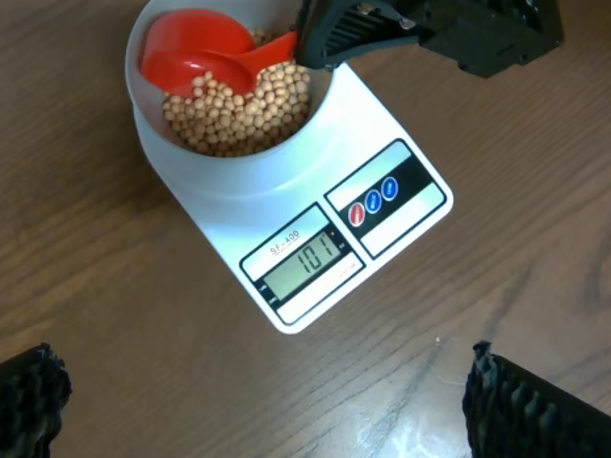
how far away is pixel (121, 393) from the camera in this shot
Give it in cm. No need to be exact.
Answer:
29 centimetres
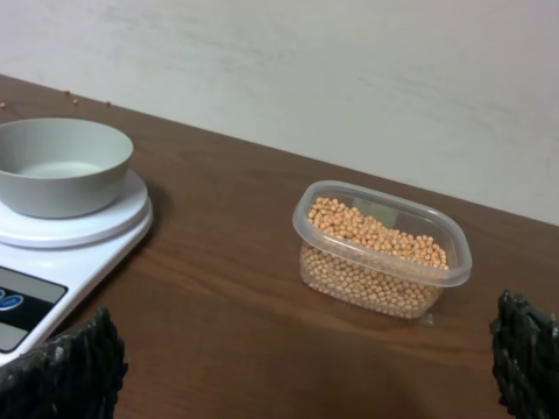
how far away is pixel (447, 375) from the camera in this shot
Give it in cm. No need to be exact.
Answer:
30 centimetres
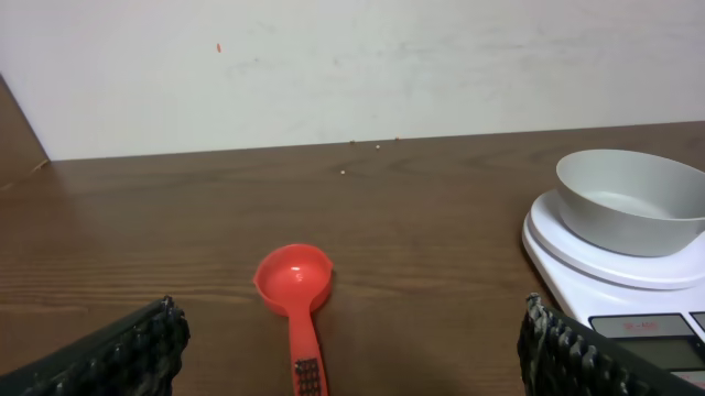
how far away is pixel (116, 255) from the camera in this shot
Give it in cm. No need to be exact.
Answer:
38 centimetres
